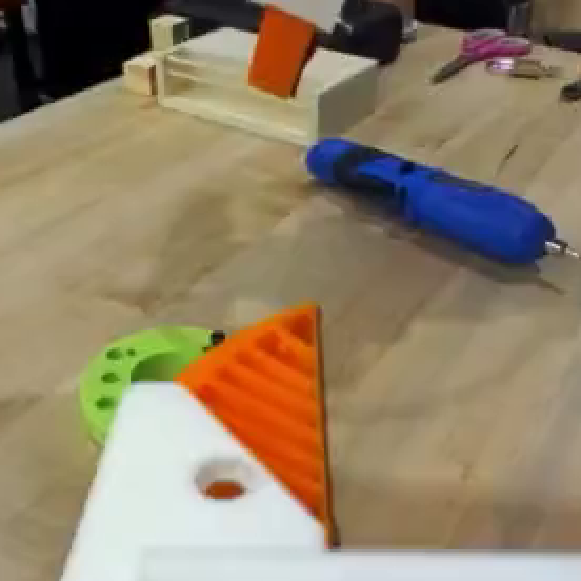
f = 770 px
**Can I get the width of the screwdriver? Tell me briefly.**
Around 4.1 centimetres, I'd say.

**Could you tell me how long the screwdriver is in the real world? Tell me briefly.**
Around 21.9 centimetres long.

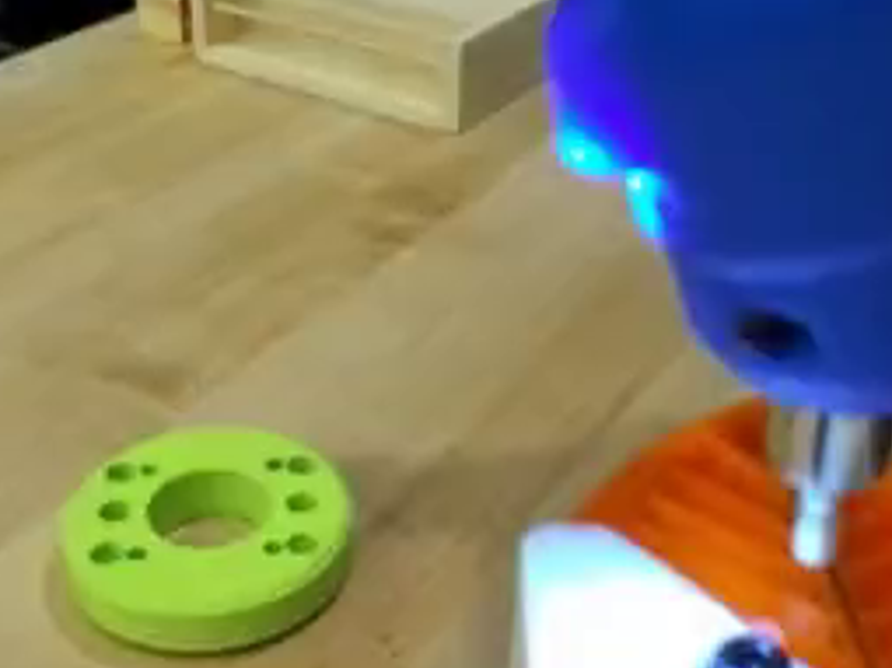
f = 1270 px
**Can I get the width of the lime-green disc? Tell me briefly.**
Around 8.5 centimetres, I'd say.

